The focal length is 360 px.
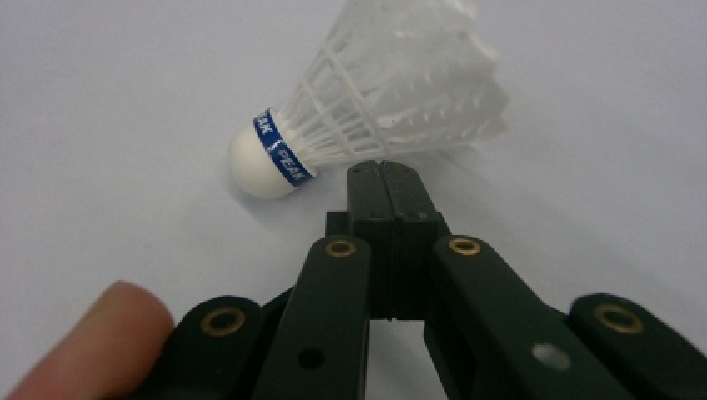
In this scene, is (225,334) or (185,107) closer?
(225,334)

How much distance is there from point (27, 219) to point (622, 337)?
175 mm

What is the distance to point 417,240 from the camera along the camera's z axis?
0.269 ft

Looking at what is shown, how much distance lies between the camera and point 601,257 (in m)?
0.119

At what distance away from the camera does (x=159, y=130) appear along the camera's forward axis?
14.2 centimetres

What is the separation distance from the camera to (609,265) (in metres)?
0.118

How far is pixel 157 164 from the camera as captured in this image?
5.36 inches

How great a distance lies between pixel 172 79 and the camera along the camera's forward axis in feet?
0.497

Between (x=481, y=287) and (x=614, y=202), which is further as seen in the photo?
(x=614, y=202)

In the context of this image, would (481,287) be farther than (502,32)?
No

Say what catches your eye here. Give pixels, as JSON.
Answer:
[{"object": "shuttlecock", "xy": [379, 104]}]

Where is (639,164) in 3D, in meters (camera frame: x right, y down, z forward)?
(0.105, -0.013, 0.132)

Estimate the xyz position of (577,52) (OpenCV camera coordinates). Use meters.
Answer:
(0.095, -0.062, 0.152)

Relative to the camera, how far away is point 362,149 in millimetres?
106

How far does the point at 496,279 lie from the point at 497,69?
113 millimetres

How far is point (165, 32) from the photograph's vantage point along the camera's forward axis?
6.36 inches

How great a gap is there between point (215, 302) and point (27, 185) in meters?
0.123

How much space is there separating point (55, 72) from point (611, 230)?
22.7 cm
